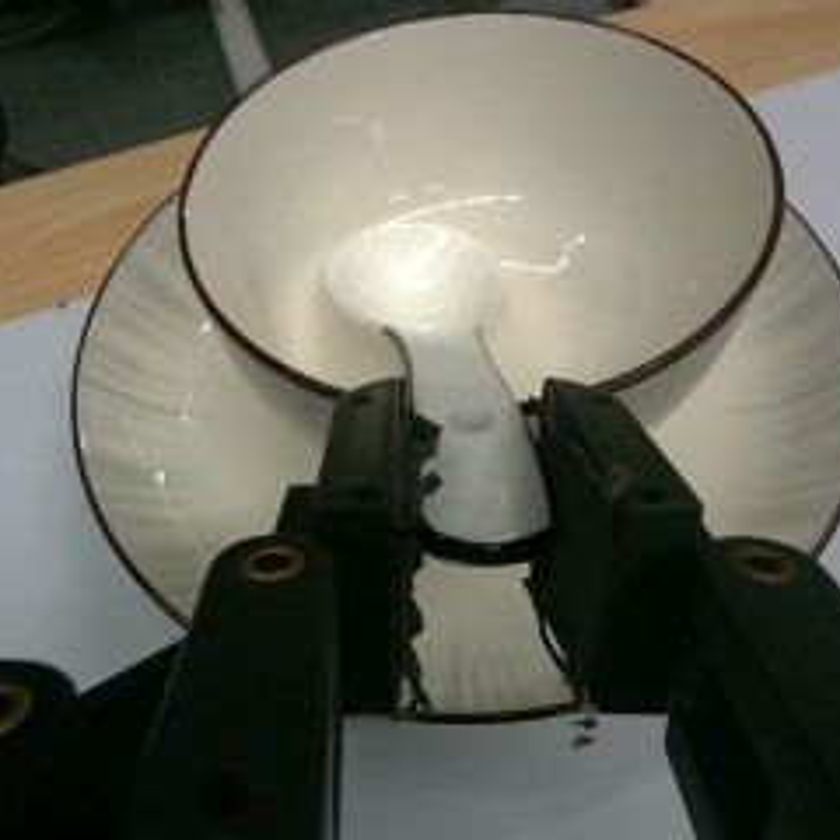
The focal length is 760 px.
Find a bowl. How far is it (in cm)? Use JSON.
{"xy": [533, 131], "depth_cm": 18.3}
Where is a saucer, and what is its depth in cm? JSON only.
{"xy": [197, 428], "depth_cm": 18.9}
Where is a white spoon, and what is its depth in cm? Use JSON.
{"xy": [498, 509], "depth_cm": 9.8}
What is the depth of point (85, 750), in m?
0.061
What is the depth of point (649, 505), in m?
0.077
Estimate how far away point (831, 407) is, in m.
0.161
